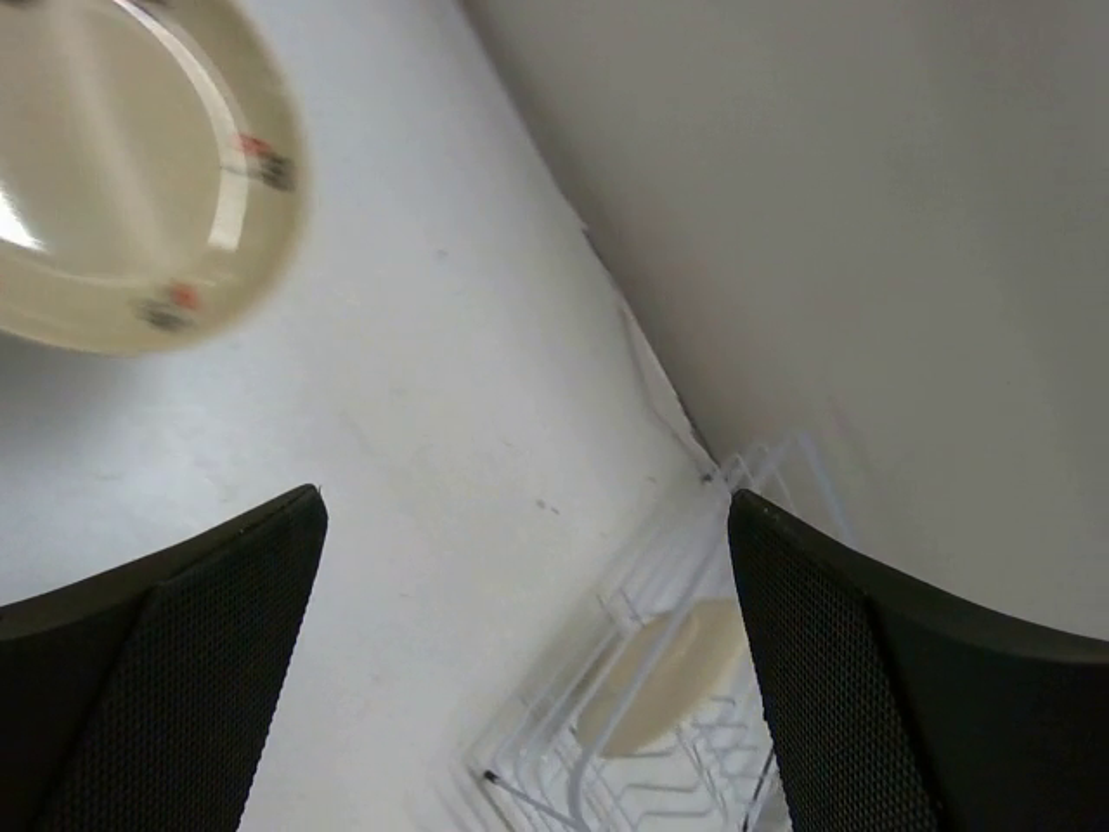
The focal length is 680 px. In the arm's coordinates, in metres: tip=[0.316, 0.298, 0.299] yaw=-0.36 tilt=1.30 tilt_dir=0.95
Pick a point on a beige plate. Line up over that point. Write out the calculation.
Beige plate: pixel (151, 189)
Going straight down, the gripper lands at: (169, 580)
Offset right in the image: about -0.064 m
Offset up in the image: about 0.127 m
Image right, in the arm's axes = (cos(yaw), sin(yaw)) = (cos(-0.36), sin(-0.36)) = (0.936, -0.352)
Image up, in the arm's axes = (-sin(yaw), cos(yaw)) = (0.352, 0.936)
Move = offset right * image right + offset up * image up = -0.064 * (0.936, -0.352) + 0.127 * (0.352, 0.936) = (-0.015, 0.141) m
New position = tip + move = (0.316, 0.298) + (-0.015, 0.141) = (0.301, 0.439) m
Distance to move = sqrt((-0.015)^2 + 0.141^2) = 0.142 m
Lined up before moving (within 0.02 m)? 0.142 >= 0.02, so no
